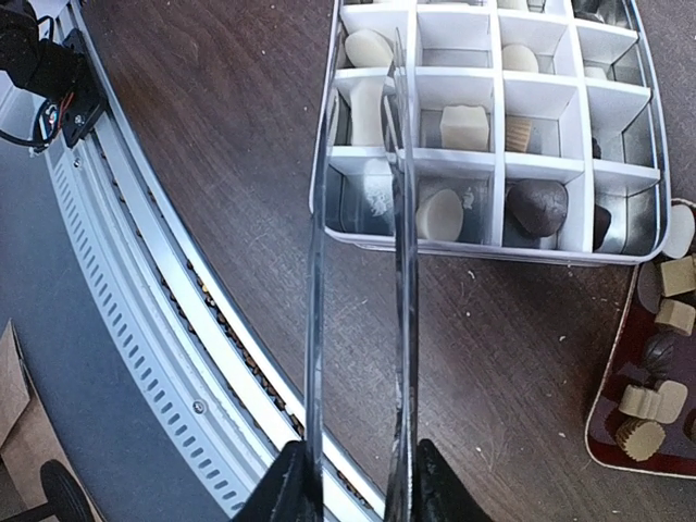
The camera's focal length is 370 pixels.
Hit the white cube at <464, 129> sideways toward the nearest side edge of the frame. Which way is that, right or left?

right

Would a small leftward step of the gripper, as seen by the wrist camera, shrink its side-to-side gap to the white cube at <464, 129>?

no

